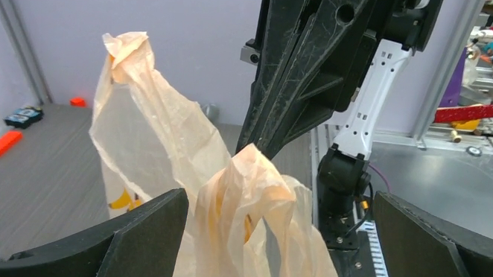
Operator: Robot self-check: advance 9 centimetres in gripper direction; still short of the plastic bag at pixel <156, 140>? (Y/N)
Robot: N
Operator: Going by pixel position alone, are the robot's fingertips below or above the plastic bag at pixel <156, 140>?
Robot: below
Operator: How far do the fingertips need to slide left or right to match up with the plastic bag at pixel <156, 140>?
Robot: 6.8 centimetres left
